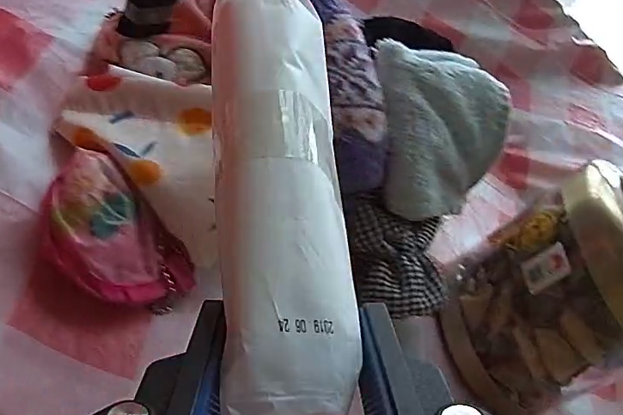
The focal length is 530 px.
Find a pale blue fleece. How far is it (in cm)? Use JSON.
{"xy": [438, 133], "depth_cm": 29.1}
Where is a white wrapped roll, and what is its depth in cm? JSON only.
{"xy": [279, 202], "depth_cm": 11.2}
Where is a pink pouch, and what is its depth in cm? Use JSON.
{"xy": [103, 228], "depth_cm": 20.4}
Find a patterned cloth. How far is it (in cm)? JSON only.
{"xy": [146, 142], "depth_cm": 23.0}
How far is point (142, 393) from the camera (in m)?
0.09
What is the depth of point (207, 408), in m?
0.09
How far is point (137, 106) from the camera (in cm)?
24.5
